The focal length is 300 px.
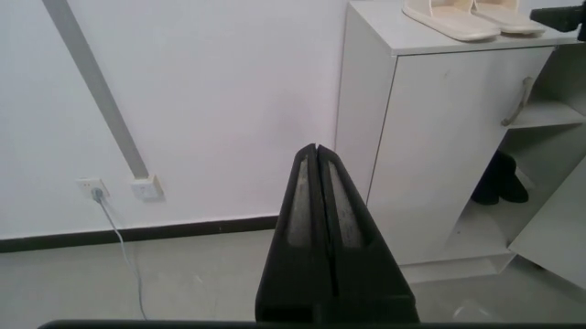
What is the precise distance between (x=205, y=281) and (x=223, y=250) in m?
0.112

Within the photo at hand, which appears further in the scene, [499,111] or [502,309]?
[502,309]

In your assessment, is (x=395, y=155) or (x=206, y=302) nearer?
(x=395, y=155)

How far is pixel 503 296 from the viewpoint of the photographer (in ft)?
2.943

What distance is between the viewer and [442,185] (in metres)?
0.604

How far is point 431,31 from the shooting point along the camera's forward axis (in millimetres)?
438

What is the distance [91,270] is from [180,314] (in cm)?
35.0

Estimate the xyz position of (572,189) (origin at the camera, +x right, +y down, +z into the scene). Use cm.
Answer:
(61.9, 4.6, 66.3)

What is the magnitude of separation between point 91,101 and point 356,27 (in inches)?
23.68

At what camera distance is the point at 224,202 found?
0.958 metres

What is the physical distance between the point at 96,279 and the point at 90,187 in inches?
12.22

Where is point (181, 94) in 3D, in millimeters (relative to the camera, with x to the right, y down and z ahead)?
(-253, -171, 697)

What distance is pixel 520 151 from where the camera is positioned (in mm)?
795

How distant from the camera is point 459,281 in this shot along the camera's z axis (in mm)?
925

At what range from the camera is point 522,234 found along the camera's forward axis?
0.792 m

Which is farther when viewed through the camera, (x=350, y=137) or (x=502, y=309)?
(x=502, y=309)

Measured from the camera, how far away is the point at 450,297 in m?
0.892
